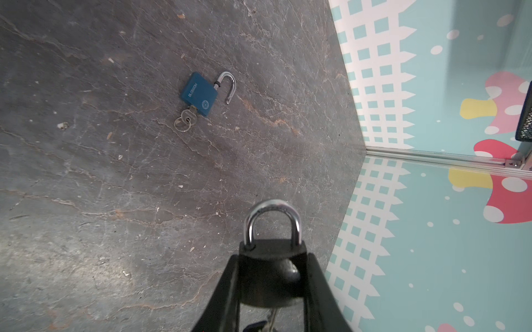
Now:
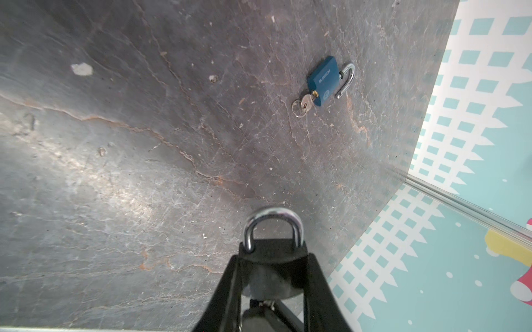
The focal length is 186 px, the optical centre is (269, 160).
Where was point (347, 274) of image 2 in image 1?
[343, 261]
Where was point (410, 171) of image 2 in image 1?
[367, 143]
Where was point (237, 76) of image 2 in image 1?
[92, 116]
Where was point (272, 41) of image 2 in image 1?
[120, 77]
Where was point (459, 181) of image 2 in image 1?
[407, 136]
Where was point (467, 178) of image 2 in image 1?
[412, 130]
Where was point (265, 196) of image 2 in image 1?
[188, 213]
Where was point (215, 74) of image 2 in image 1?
[64, 121]
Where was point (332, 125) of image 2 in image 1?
[237, 128]
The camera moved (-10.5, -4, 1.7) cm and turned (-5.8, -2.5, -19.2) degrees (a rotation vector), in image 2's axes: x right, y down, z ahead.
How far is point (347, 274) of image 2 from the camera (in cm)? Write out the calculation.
Match in image 1: (343, 261)
Lens distortion: small, but non-square pixels can throw off triangulation
Estimated depth ≈ 67.8 cm
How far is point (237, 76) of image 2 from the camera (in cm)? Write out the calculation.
Match in image 1: (92, 116)
Lens distortion: small
With the camera's turn undone = (92, 116) rotated by (5.8, 2.5, 19.2) degrees = (126, 42)
Parallax in x = 126 − 237 = -111 px
Pixels from centre = 126 − 269 = -143 px
Depth = (focal length × move right − pixels from centre × move ahead) / parallax = (186 × (-10.5) − (-143) × 1.7) / (-111) = (-1953 − (-243.1)) / (-111) = -1709.9 / (-111) = 15.4 cm
